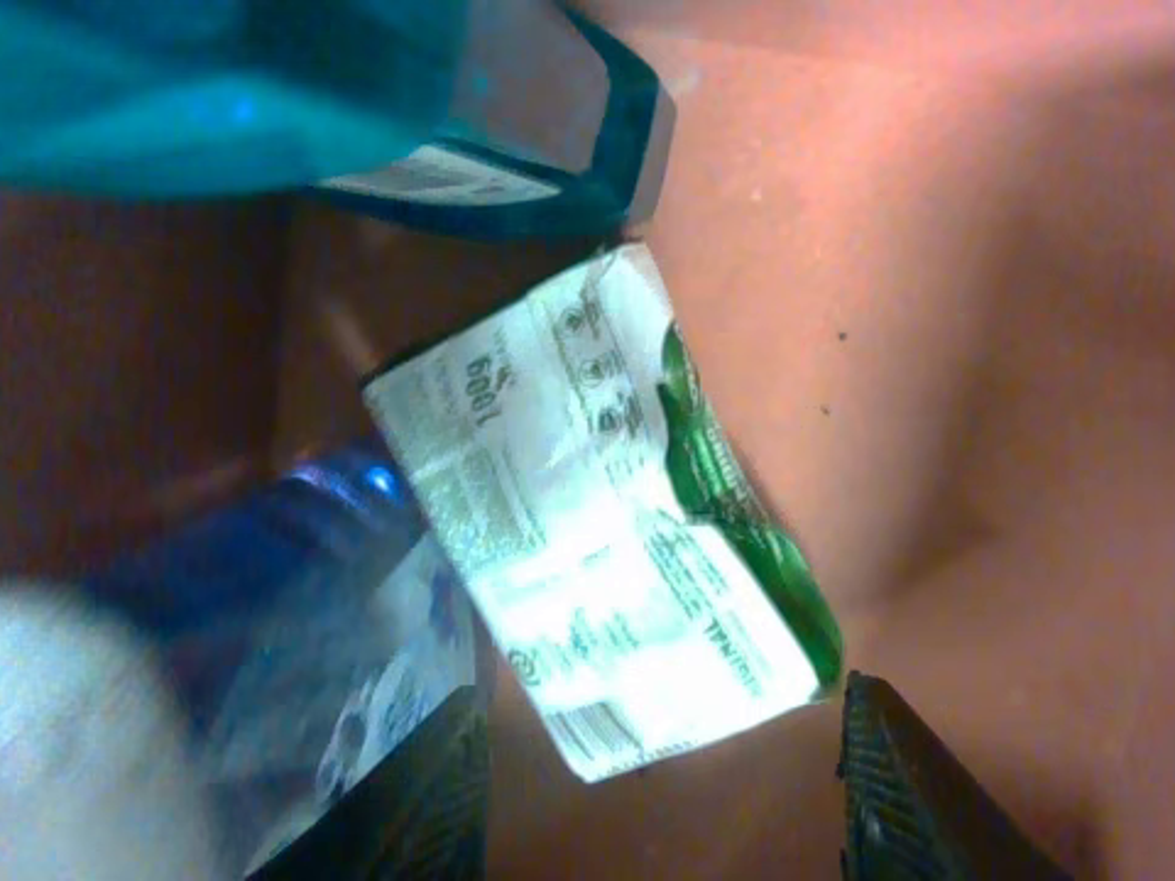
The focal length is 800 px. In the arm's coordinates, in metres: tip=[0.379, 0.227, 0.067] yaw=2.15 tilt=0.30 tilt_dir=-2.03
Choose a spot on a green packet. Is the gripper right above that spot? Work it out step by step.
Green packet: at (625, 554)
Spot straight below the gripper: (673, 611)
Offset right in the image ≈ -0.008 m
Offset up in the image ≈ 0.009 m
Image right, in the arm's axes = (cos(yaw), sin(yaw)) = (cos(2.15), sin(2.15)) = (-0.547, 0.837)
Image up, in the arm's axes = (-sin(yaw), cos(yaw)) = (-0.837, -0.547)
Move = offset right × image right + offset up × image up = -0.008 × (-0.547, 0.837) + 0.009 × (-0.837, -0.547) = (-0.003, -0.012) m
Target = tip + move = (0.379, 0.227) + (-0.003, -0.012) = (0.376, 0.215) m
Length of the move = √((-0.003)² + (-0.012)²) = 0.012 m
Lined up (within 0.02 m)? 0.012 < 0.02, so yes
